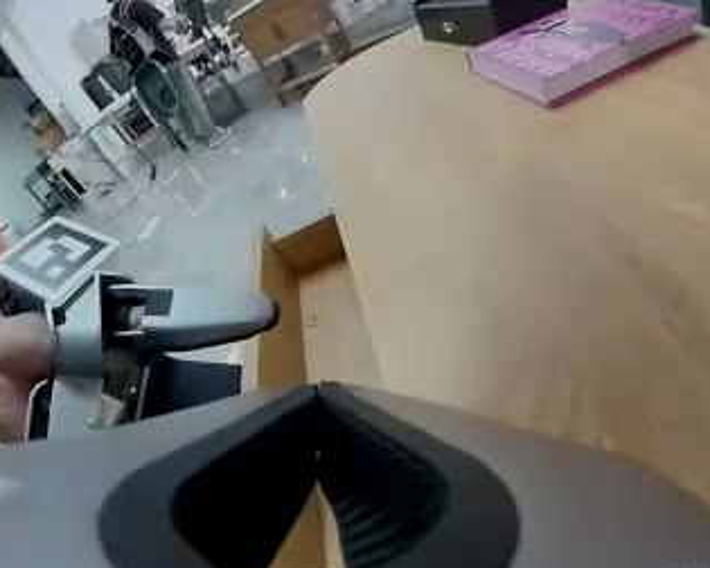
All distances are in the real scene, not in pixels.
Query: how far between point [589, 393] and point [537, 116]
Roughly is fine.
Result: About 25 cm apart.
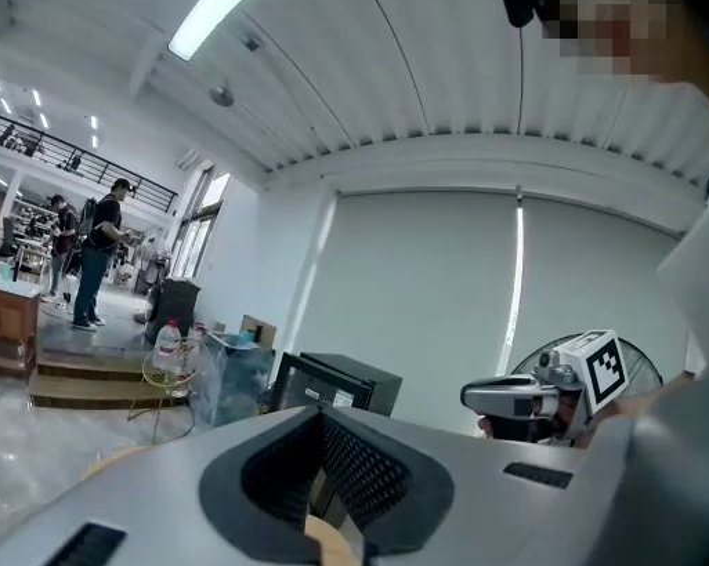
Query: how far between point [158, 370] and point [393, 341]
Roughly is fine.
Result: About 230 cm apart.
